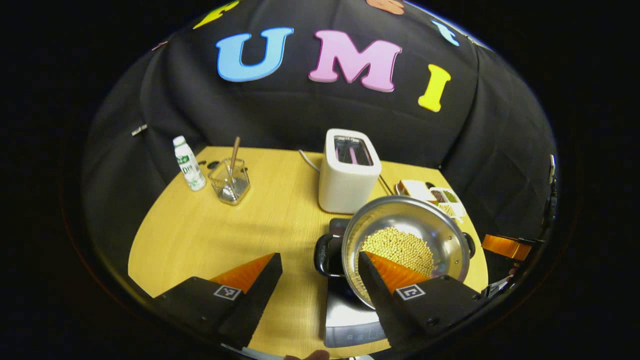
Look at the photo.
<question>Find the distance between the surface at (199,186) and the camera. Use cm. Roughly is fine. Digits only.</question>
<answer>41</answer>
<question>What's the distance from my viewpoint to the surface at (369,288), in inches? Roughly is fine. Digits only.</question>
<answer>4</answer>
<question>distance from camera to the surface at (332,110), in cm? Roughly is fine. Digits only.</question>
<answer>62</answer>
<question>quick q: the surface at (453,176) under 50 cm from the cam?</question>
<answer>No</answer>
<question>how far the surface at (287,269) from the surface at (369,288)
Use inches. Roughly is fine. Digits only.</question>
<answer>9</answer>
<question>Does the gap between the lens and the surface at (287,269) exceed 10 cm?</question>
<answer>Yes</answer>
